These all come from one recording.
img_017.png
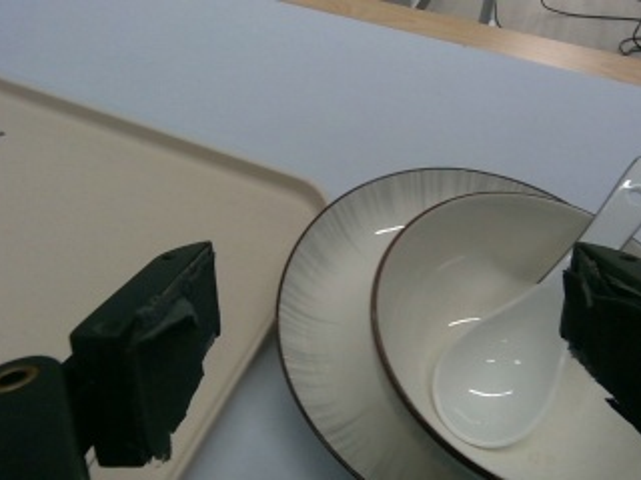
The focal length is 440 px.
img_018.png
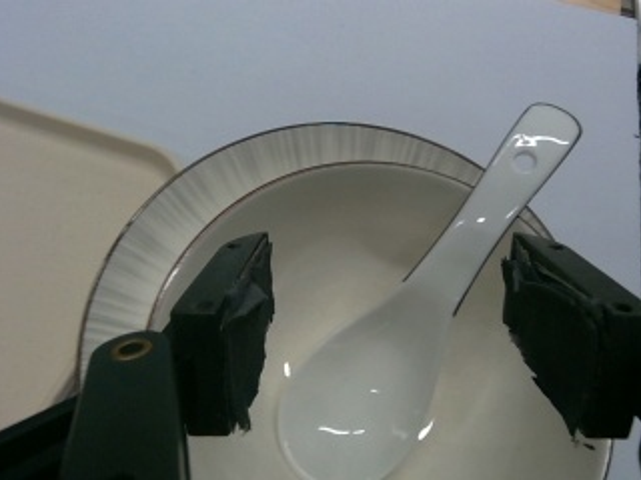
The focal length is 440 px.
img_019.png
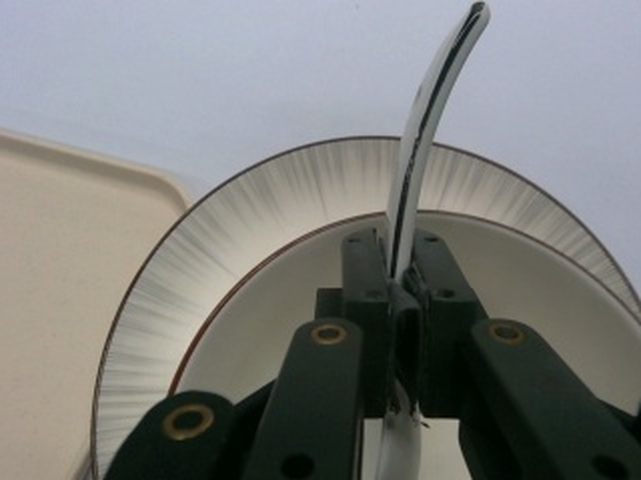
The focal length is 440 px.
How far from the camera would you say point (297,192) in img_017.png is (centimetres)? 27.5 centimetres
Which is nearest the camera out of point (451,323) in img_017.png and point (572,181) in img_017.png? point (451,323) in img_017.png
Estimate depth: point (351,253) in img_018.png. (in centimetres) 16.1 centimetres
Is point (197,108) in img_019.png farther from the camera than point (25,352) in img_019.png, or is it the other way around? point (197,108) in img_019.png
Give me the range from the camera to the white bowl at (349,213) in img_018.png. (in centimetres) 14.9 centimetres
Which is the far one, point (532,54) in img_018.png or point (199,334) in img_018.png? point (532,54) in img_018.png
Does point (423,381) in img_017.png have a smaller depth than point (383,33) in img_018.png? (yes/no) yes
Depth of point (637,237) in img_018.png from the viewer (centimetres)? 20.9 centimetres
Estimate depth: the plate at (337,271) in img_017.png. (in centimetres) 23.0 centimetres
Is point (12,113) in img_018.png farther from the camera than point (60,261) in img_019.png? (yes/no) yes
